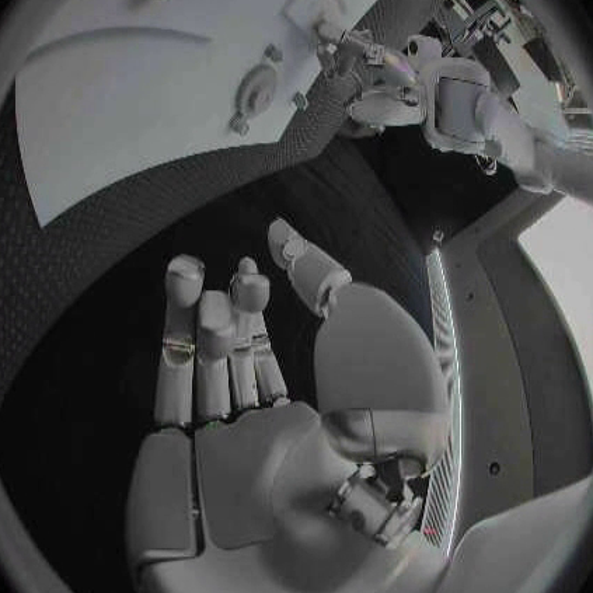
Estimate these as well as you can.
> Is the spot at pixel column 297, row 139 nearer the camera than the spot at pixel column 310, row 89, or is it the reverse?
The spot at pixel column 310, row 89.
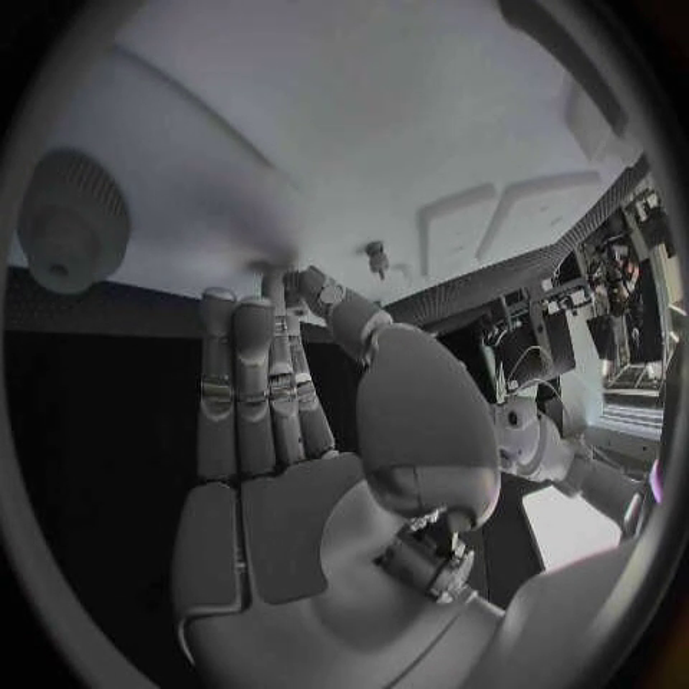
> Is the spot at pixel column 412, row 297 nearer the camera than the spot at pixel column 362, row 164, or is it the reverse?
The spot at pixel column 362, row 164.
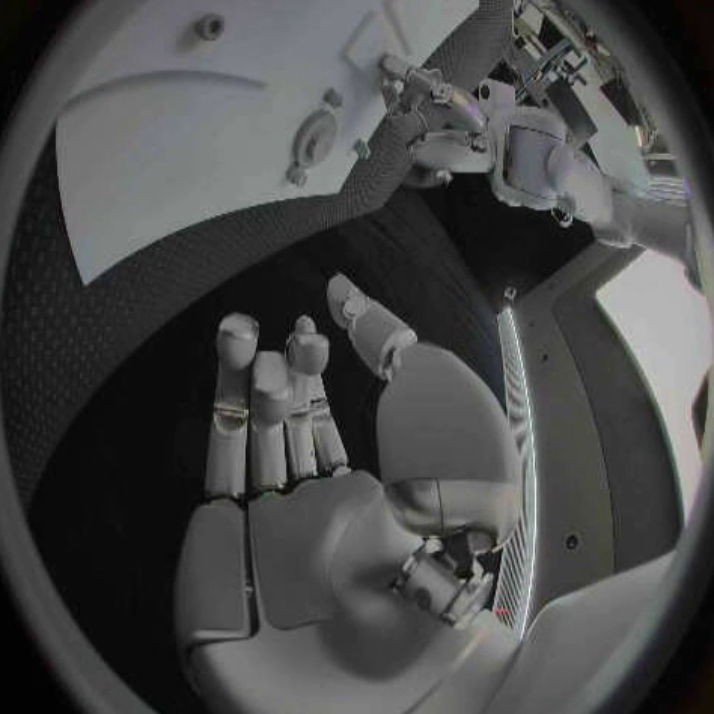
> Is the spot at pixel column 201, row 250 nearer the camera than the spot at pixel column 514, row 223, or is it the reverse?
The spot at pixel column 201, row 250.
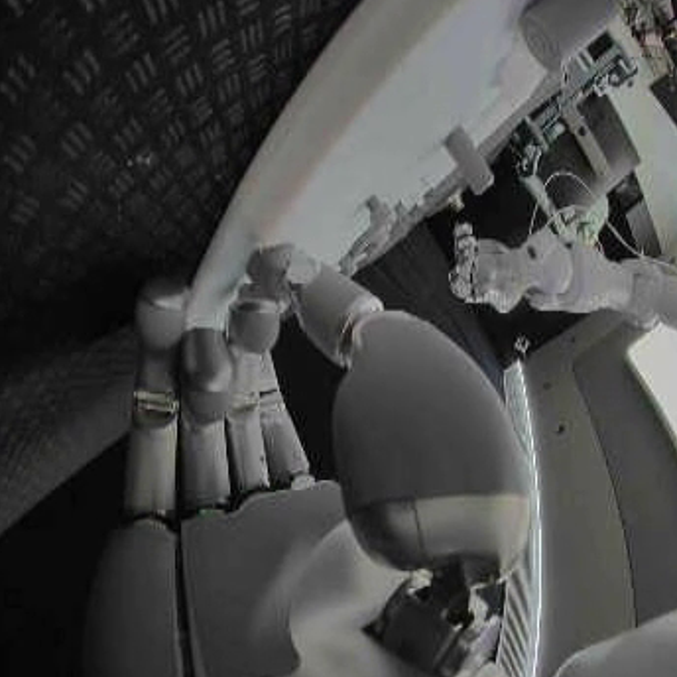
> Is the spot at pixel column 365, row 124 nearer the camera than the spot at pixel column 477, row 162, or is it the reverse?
The spot at pixel column 365, row 124.
